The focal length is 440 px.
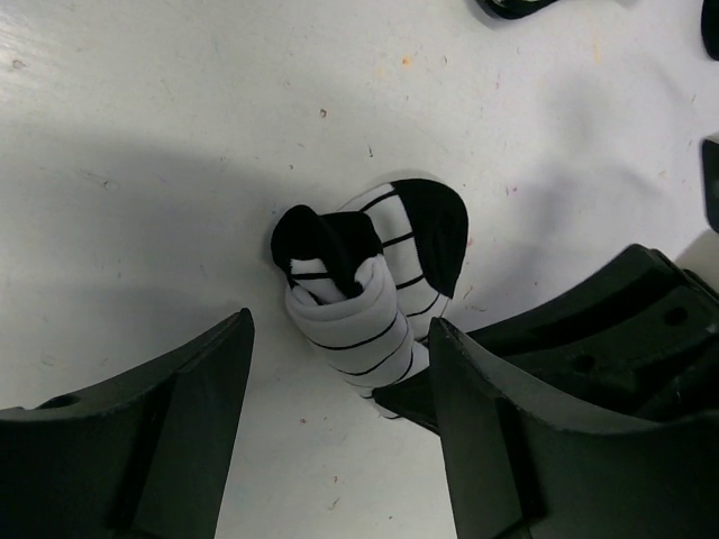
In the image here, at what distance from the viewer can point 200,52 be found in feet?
0.429

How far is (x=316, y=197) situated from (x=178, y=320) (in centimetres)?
6.6

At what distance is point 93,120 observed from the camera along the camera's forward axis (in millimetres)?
120

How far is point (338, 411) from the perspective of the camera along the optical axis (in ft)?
0.657

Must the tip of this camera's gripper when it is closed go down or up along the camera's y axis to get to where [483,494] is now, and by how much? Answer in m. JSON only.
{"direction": "down", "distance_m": 0.026}

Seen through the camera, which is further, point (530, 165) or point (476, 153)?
point (530, 165)

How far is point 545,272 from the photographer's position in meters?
0.272

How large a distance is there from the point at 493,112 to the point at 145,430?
0.651 ft

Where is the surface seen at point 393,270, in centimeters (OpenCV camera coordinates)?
(1.4, -0.1, 17.8)

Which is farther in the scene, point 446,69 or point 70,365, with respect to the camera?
point 446,69

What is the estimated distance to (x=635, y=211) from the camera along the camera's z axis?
0.323 metres

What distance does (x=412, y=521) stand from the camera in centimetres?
25.7

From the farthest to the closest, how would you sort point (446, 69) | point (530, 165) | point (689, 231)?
point (689, 231), point (530, 165), point (446, 69)

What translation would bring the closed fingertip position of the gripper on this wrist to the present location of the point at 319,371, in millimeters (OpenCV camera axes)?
(-10, 24, 38)

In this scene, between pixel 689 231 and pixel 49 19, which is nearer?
pixel 49 19

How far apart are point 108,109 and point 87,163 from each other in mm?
16

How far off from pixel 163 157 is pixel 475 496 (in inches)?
4.86

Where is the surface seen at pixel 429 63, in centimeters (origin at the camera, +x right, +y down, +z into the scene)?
(3.0, -8.6, 18.1)

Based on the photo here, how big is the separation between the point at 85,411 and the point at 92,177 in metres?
0.080

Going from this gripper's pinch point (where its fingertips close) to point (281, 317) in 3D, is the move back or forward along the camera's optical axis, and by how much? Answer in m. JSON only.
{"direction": "forward", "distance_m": 0.021}

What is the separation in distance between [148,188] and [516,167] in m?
0.178

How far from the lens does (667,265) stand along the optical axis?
0.550ft

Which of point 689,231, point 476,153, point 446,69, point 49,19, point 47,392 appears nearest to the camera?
point 49,19

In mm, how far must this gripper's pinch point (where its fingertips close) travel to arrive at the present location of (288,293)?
25

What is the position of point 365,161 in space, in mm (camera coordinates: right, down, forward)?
(3, -44, 175)

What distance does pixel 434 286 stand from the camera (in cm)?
19.3

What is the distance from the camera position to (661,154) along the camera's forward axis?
1.068 feet
